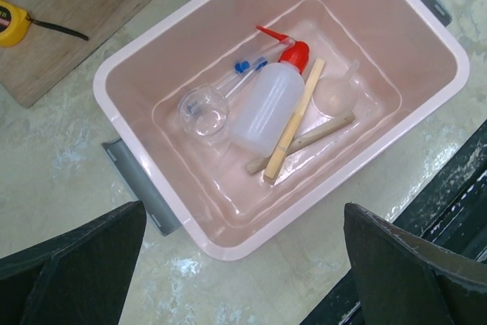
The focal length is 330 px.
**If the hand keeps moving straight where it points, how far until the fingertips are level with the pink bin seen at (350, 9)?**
29.6 centimeters.

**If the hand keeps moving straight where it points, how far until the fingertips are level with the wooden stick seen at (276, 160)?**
17.8 centimeters.

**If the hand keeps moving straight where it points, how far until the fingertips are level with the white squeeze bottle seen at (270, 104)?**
22.0 centimeters.

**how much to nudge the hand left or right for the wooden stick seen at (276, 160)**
2.7 centimeters right.

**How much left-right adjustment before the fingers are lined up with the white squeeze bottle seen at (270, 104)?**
2.0 centimeters right.

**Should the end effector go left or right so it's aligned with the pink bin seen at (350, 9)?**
Right.

